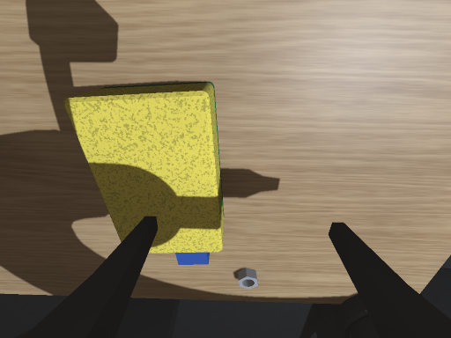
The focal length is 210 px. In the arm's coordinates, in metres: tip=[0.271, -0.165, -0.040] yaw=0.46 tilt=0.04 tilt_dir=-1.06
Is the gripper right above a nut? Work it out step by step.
Nut: pixel (247, 275)
Spot straight below the gripper: (240, 180)
Gap right in the picture ≈ 0.013 m
Gap up in the picture ≈ -0.109 m
Picture right, in the arm's axes = (cos(yaw), sin(yaw)) = (cos(0.46), sin(0.46)) = (0.896, 0.444)
Picture up, in the arm's axes = (-sin(yaw), cos(yaw)) = (-0.444, 0.896)
Move = gap right × picture right + gap up × picture up = 0.013 × (0.896, 0.444) + (-0.109) × (-0.444, 0.896) = (0.060, -0.092) m
Target = tip + move = (0.271, -0.165) + (0.060, -0.092) = (0.331, -0.257) m
Length of the move = √(0.060² + (-0.092)²) = 0.110 m
Lined up (within 0.02 m)? 0.110 ≥ 0.02, so no
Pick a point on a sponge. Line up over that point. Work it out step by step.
Sponge: pixel (156, 160)
Spot straight below the gripper: (240, 180)
Gap right in the picture ≈ -0.051 m
Gap up in the picture ≈ 0.036 m
Picture right, in the arm's axes = (cos(yaw), sin(yaw)) = (cos(0.46), sin(0.46)) = (0.896, 0.444)
Picture up, in the arm's axes = (-sin(yaw), cos(yaw)) = (-0.444, 0.896)
Move = gap right × picture right + gap up × picture up = -0.051 × (0.896, 0.444) + 0.036 × (-0.444, 0.896) = (-0.062, 0.010) m
Target = tip + move = (0.271, -0.165) + (-0.062, 0.010) = (0.209, -0.155) m
Length of the move = √((-0.062)² + 0.010²) = 0.063 m
Lined up to begin with (within 0.02 m)? 0.063 ≥ 0.02, so no
